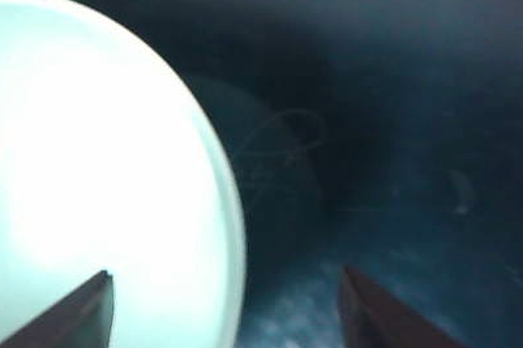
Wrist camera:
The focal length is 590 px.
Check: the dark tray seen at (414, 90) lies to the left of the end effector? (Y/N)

N

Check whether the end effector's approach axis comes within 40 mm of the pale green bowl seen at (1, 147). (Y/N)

N

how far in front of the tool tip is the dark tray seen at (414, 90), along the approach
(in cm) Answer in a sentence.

The remaining forward travel before the fingers are even with the dark tray seen at (414, 90) is 5.0 cm.

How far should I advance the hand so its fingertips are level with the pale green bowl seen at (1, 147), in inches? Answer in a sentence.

Along the tool axis, the pale green bowl seen at (1, 147) sits beyond the tool tip by 2.7 in.

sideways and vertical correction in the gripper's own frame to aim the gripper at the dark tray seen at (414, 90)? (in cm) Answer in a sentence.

The alignment correction needed for the dark tray seen at (414, 90) in the gripper's frame is 5.1 cm to the right and 2.9 cm up.

